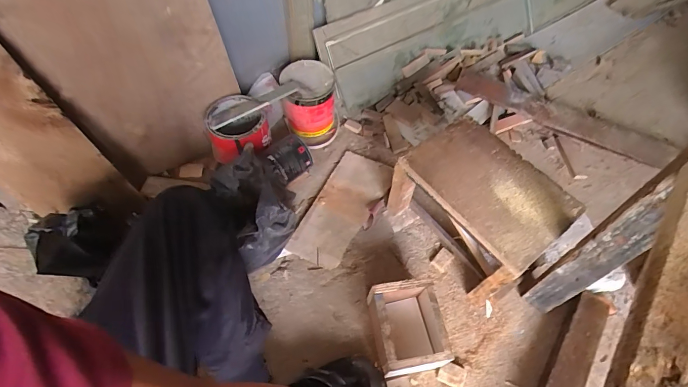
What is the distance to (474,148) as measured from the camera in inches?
29.95

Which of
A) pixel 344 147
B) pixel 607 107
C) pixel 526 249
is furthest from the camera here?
pixel 607 107

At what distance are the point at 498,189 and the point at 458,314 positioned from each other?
0.294 meters

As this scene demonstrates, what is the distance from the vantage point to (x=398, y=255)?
853 mm

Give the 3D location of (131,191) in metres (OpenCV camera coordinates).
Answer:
(-0.525, -0.004, 0.865)

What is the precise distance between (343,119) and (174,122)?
1.558 ft

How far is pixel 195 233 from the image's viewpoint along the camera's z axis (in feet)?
1.764

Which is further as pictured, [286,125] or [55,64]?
[286,125]

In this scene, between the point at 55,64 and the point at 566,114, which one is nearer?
the point at 55,64

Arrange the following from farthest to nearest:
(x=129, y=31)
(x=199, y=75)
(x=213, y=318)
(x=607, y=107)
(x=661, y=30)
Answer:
(x=661, y=30), (x=607, y=107), (x=199, y=75), (x=129, y=31), (x=213, y=318)

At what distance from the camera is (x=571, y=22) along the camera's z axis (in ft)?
4.668

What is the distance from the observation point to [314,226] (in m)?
0.882

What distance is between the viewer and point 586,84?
1.197 m

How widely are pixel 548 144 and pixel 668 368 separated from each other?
927 mm

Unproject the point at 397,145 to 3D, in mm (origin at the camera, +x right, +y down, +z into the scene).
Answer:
(159, -143, 1035)

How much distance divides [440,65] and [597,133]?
0.515 meters

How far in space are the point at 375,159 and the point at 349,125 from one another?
140 mm

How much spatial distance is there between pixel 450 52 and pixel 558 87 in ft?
1.279

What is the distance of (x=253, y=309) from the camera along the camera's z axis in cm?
60.4

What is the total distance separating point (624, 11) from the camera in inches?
55.15

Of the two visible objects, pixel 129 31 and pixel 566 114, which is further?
pixel 566 114

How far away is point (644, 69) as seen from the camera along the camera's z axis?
125.7 cm

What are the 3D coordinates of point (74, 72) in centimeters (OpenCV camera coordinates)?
(-54.3, -24.4, 70.7)
